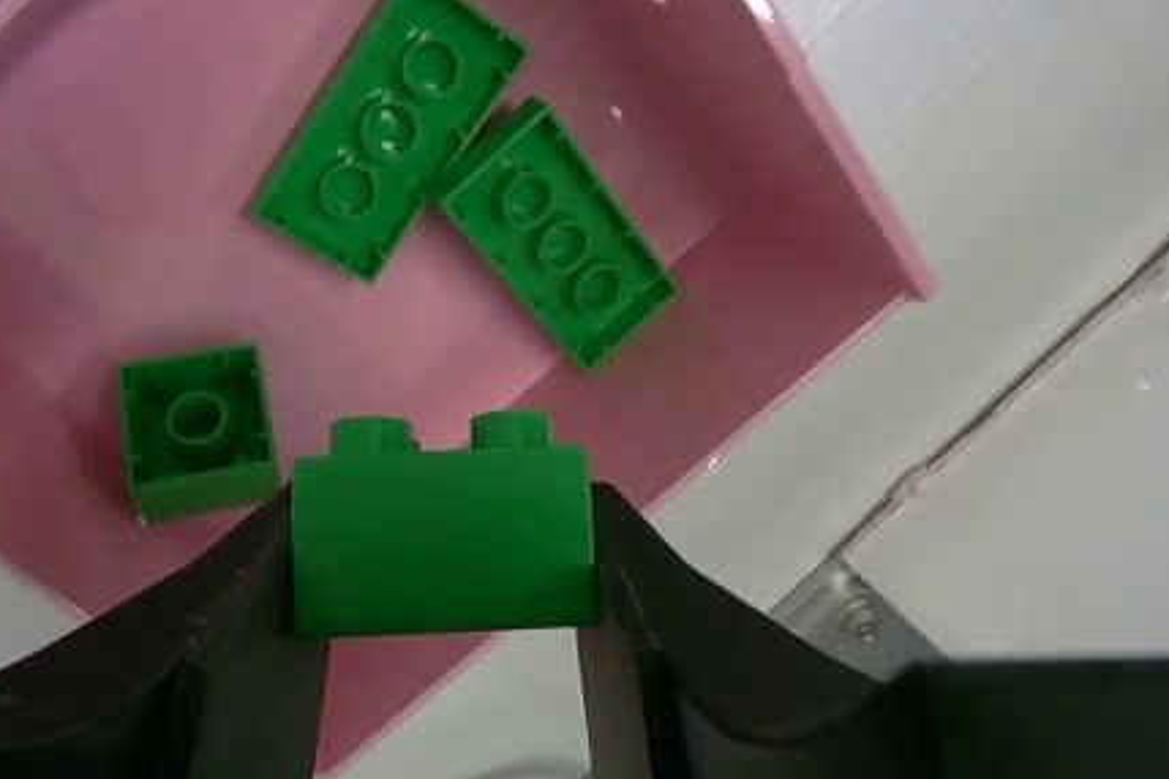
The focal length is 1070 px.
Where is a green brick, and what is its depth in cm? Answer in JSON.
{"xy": [426, 69], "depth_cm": 23.1}
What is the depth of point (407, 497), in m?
0.115
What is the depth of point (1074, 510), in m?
0.345
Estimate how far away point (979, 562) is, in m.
0.345
